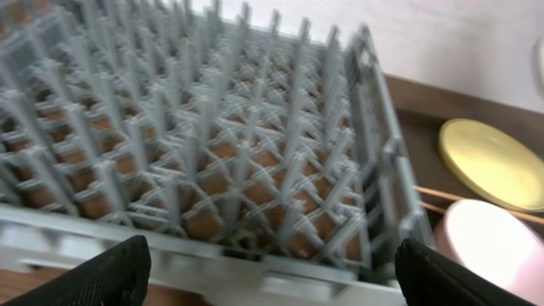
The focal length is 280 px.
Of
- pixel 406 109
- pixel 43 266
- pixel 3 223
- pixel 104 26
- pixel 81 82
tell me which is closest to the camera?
pixel 3 223

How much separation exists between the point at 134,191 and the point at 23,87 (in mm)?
215

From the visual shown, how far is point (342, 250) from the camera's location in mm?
295

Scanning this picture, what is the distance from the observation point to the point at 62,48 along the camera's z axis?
15.87 inches

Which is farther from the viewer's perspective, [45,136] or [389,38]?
[389,38]

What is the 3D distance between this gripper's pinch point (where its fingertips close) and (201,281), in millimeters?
158

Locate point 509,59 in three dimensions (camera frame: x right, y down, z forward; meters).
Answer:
(0.480, -0.191, 0.556)

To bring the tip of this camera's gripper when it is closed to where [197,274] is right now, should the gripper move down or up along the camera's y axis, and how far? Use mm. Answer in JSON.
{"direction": "down", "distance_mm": 61}

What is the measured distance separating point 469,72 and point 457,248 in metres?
0.47

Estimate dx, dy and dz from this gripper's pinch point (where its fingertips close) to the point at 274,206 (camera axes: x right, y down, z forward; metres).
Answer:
(0.002, 0.029, 0.231)

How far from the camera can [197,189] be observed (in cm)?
31.1

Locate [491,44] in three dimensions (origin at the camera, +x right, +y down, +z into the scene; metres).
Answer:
(0.430, -0.215, 0.539)

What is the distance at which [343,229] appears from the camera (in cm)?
24.6

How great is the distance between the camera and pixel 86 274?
0.07m

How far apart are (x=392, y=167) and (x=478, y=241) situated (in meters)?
0.17

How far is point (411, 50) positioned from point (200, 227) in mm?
537

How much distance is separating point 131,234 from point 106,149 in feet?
0.64

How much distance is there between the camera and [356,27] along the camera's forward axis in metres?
0.54

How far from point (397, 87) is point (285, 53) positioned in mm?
242

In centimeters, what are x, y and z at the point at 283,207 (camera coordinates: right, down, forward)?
(1.1, 6.4, 32.6)

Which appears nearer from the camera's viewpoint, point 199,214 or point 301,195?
point 199,214

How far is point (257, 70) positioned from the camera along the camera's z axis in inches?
19.36

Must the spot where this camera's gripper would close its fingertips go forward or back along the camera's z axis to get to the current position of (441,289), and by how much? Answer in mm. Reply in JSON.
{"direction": "back", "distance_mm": 24}

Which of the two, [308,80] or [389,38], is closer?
[308,80]

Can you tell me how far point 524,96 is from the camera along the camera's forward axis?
613mm

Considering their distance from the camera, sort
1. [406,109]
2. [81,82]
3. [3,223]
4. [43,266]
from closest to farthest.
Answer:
[3,223]
[43,266]
[81,82]
[406,109]

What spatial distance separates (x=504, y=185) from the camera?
1.397 ft
